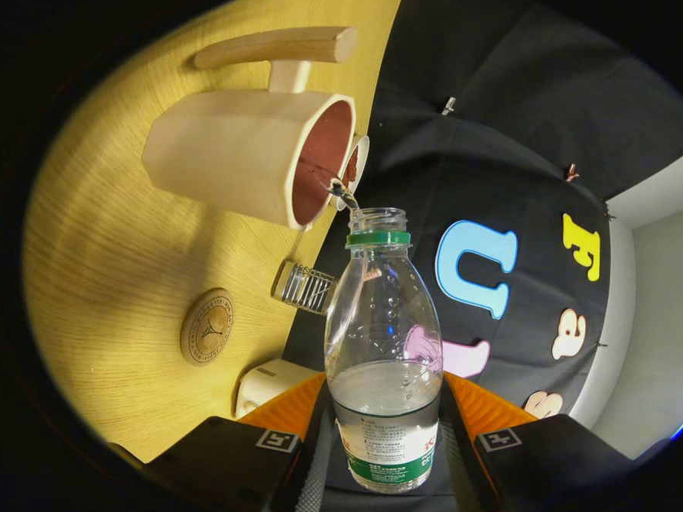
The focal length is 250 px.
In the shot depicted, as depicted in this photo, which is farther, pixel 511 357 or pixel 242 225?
pixel 511 357

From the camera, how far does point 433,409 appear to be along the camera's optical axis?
9.4cm

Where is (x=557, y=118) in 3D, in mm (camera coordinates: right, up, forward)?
(843, 710, 584)

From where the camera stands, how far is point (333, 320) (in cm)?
11.5

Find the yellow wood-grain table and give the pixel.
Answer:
(115, 244)

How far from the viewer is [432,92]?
76.1cm

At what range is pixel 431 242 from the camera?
28.73 inches

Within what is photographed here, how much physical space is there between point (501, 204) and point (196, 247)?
95.1cm

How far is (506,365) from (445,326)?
304 millimetres

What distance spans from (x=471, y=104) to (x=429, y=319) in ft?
3.599

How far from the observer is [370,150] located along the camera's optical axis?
0.865 meters

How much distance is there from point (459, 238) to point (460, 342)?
376mm

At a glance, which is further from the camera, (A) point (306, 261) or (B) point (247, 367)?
(A) point (306, 261)

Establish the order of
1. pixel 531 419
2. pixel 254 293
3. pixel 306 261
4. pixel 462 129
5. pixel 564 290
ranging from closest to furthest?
pixel 531 419, pixel 254 293, pixel 306 261, pixel 564 290, pixel 462 129

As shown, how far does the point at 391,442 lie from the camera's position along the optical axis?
0.286ft

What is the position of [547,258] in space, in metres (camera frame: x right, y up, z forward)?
(0.783, 0.001, 0.728)

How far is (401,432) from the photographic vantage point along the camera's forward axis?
0.088 meters

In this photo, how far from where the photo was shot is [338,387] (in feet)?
0.341
